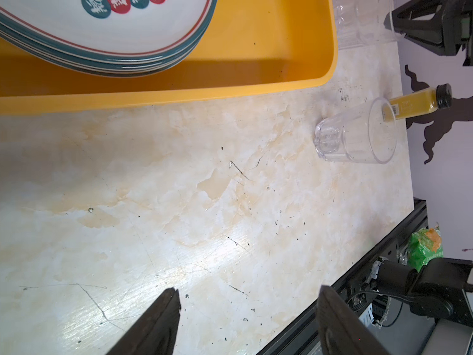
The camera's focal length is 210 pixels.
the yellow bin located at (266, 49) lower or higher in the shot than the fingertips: Higher.
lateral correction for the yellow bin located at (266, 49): Right 3.3 cm.
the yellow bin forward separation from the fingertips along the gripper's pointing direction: 26.6 cm.
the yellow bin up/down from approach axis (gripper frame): Up 10.7 cm.
